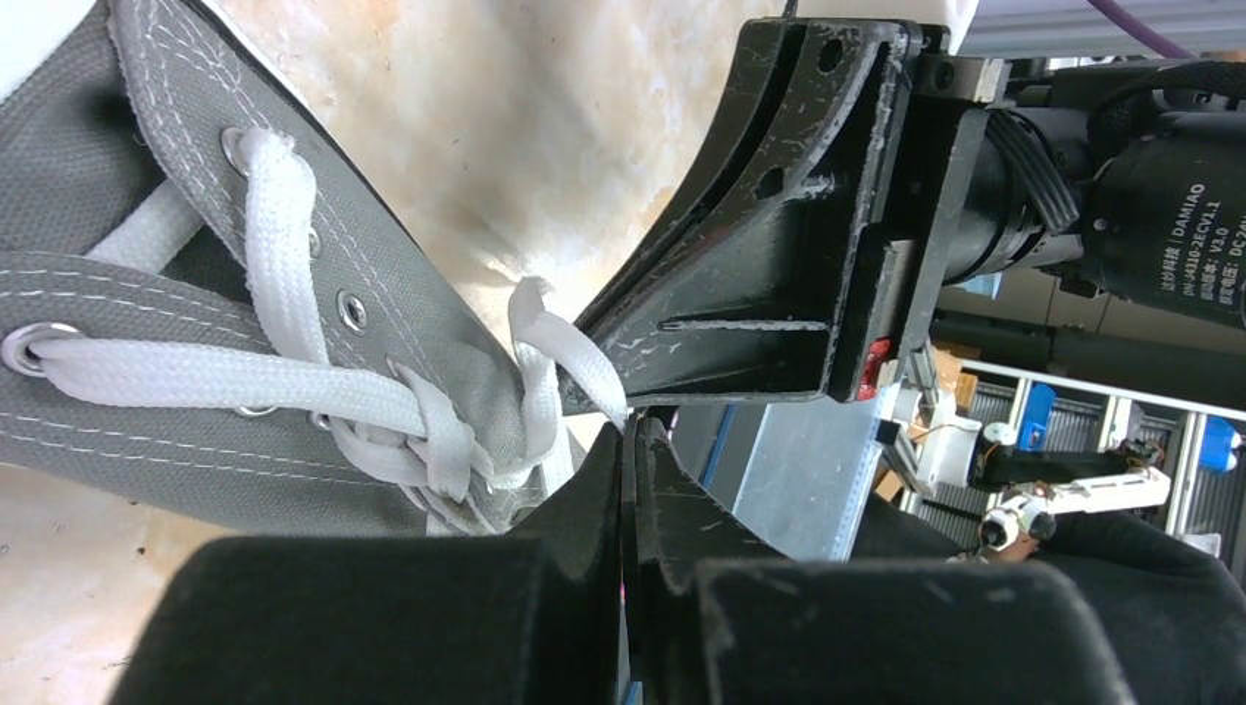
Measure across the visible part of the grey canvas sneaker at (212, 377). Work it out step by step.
Actual size: about 7.5 cm
Endpoints: (118, 492), (370, 187)
Apparent size = sqrt((370 - 118)^2 + (492 - 187)^2) = 396 px
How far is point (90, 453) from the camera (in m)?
0.098
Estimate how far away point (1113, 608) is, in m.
0.895
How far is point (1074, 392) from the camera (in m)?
3.542
